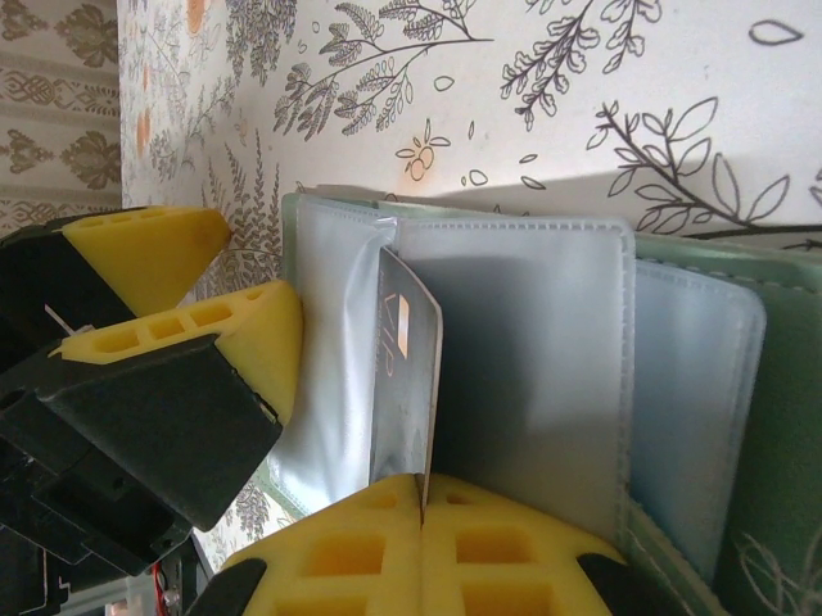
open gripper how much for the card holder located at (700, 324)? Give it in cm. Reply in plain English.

About 1.3cm.

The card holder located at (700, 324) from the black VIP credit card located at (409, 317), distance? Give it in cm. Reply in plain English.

Approximately 4.9cm.

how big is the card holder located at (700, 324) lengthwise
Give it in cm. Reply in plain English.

close to 3.6cm

